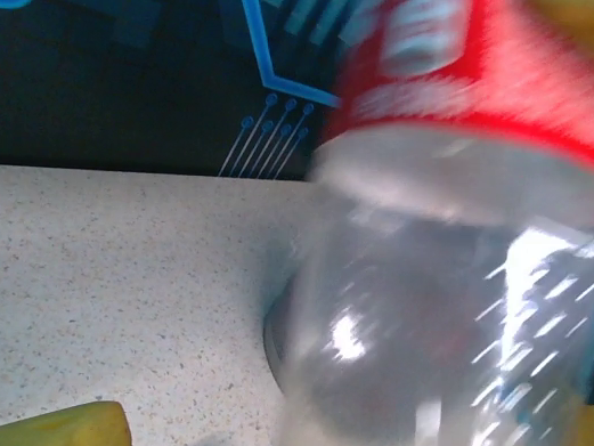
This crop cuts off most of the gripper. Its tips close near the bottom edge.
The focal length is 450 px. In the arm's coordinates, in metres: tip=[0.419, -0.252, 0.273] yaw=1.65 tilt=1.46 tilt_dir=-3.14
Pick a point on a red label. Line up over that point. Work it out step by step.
Red label: at (469, 62)
Spot straight below the gripper: (346, 429)
Error right in the image: about -0.025 m, after correcting for the viewing angle (in raw pixels, the point is right of the landing spot)
Error up in the image: about 0.013 m
Image right, in the arm's axes = (cos(yaw), sin(yaw)) = (cos(1.65), sin(1.65)) = (-0.079, 0.997)
Image up, in the arm's axes = (-sin(yaw), cos(yaw)) = (-0.997, -0.079)
Move = error right * image right + error up * image up = -0.025 * (-0.079, 0.997) + 0.013 * (-0.997, -0.079) = (-0.011, -0.026) m
Target = tip + move = (0.419, -0.252) + (-0.011, -0.026) = (0.408, -0.278) m
Length of the move = sqrt((-0.011)^2 + (-0.026)^2) = 0.028 m
Already lined up (within 0.02 m)? 0.028 >= 0.02, so no
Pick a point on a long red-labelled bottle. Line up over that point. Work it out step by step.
Long red-labelled bottle: at (481, 170)
Spot straight below the gripper: (346, 429)
Error right in the image: about -0.016 m, after correcting for the viewing angle (in raw pixels, the point is right of the landing spot)
Error up in the image: about 0.003 m
Image right, in the arm's axes = (cos(yaw), sin(yaw)) = (cos(1.65), sin(1.65)) = (-0.079, 0.997)
Image up, in the arm's axes = (-sin(yaw), cos(yaw)) = (-0.997, -0.079)
Move = error right * image right + error up * image up = -0.016 * (-0.079, 0.997) + 0.003 * (-0.997, -0.079) = (-0.002, -0.016) m
Target = tip + move = (0.419, -0.252) + (-0.002, -0.016) = (0.417, -0.268) m
Length of the move = sqrt((-0.002)^2 + (-0.016)^2) = 0.016 m
Already lined up (within 0.02 m)? 0.016 < 0.02, so yes
